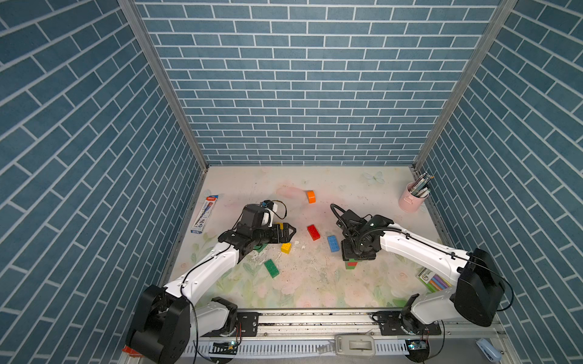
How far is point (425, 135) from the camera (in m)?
1.132
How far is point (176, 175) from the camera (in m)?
1.015
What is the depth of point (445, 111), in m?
0.996
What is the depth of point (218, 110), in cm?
100.5
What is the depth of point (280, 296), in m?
0.813
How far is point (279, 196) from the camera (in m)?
1.113
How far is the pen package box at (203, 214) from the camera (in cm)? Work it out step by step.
True size ≈ 20.1 cm
Edges: (194, 234), (212, 195)
Apparent size = √((212 − 194)² + (234 − 195)²) = 43 px
Focal length ≈ 220 px
Distance = focal length × true size / apparent size = 220 × 20.1 / 43 = 102.8 cm
